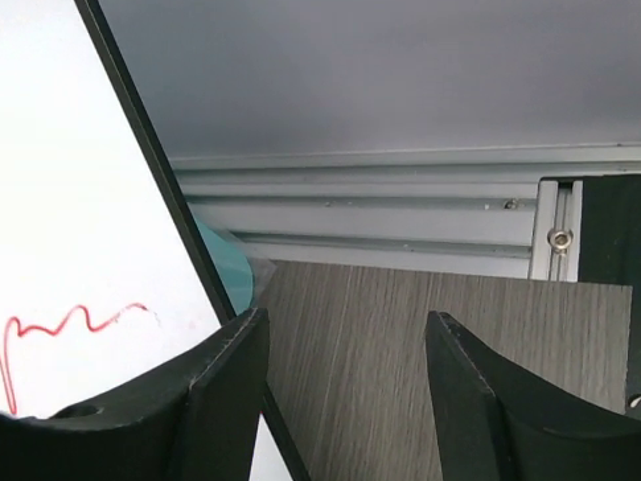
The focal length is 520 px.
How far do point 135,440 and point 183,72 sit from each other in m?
0.32

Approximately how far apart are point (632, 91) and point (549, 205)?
72 millimetres

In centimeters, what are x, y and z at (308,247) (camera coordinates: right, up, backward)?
(-0.8, -0.5, -36.4)

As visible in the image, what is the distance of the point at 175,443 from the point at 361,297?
0.774 feet

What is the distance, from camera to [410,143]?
0.36 m

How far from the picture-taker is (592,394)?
0.754 ft

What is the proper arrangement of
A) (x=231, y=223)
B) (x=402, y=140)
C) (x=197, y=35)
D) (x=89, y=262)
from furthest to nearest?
(x=231, y=223)
(x=402, y=140)
(x=197, y=35)
(x=89, y=262)

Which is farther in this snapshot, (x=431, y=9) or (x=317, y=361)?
(x=317, y=361)

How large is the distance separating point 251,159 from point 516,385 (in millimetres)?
363

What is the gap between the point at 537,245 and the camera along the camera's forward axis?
0.28 m

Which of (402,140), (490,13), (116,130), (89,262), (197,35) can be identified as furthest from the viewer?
(402,140)

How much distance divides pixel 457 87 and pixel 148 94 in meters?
0.22

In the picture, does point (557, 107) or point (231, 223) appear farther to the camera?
point (231, 223)

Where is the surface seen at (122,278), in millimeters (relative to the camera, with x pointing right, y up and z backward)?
(-77, -15, -206)

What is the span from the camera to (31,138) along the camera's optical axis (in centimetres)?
20.0

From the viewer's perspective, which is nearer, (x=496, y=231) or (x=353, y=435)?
(x=353, y=435)

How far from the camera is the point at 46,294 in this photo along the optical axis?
224 millimetres

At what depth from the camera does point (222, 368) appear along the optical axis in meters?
0.10

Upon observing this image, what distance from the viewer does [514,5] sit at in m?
0.23

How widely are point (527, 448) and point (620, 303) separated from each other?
0.21 m

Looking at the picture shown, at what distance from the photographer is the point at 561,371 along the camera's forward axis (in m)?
0.24

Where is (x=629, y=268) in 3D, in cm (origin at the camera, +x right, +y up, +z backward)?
(16.2, -1.5, -25.9)

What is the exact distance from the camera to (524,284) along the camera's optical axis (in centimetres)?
26.3
